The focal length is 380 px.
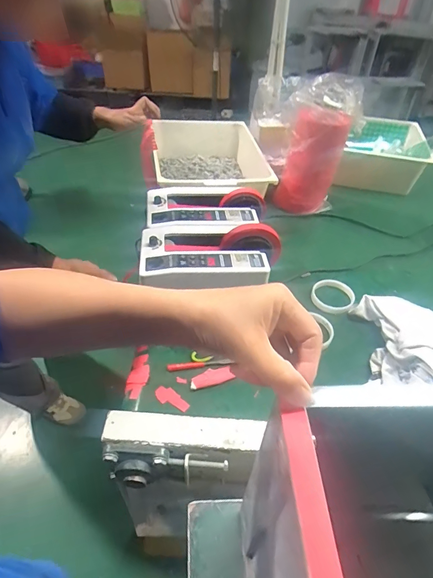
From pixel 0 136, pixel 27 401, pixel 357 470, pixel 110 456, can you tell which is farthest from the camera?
pixel 27 401

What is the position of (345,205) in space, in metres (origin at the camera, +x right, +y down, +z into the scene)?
(0.393, -0.254, 1.143)

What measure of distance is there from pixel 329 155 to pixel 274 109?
0.406 m

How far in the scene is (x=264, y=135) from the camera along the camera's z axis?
1.114 metres

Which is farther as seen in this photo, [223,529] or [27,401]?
[27,401]

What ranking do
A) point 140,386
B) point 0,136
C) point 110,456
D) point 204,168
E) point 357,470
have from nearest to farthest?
point 357,470 < point 110,456 < point 140,386 < point 0,136 < point 204,168

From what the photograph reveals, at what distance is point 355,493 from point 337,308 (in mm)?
352

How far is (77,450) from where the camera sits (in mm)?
1327

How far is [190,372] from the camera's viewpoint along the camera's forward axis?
61.7 centimetres

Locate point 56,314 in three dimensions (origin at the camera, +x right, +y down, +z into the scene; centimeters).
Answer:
(-12.1, 2.0, 28.6)

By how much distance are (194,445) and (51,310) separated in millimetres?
329

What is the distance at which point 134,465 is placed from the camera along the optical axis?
1.729 feet

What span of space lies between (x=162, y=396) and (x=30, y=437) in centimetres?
99.2

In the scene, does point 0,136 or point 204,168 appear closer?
point 0,136

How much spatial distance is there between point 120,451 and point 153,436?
4.8cm

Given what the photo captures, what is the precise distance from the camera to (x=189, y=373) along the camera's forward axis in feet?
2.024

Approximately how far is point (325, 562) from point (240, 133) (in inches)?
42.87

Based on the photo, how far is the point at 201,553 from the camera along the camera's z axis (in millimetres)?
447

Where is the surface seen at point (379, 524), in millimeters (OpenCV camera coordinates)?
(203, 295, 470)

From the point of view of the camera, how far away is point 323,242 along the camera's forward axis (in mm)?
926

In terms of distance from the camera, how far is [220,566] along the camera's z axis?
1.436 feet

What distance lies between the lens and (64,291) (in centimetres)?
29.3

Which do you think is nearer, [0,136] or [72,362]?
[0,136]
